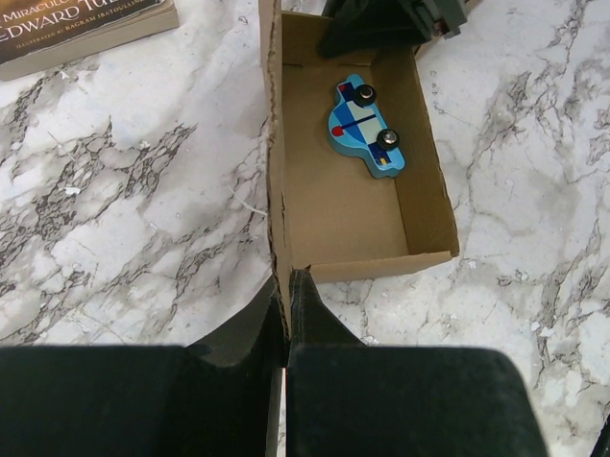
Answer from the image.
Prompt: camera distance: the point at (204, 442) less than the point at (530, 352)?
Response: Yes.

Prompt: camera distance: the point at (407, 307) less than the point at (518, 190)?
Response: Yes.

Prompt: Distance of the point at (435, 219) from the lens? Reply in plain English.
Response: The scene depth at the point at (435, 219) is 24.6 centimeters.

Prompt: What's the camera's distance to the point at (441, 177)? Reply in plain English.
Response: From the lens, the point at (441, 177) is about 24.2 centimeters away.

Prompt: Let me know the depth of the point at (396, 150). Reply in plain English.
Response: The point at (396, 150) has a depth from the camera of 27.3 centimeters.

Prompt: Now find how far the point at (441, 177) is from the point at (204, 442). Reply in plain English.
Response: Straight-line distance, the point at (204, 442) to the point at (441, 177): 23.1 centimeters.

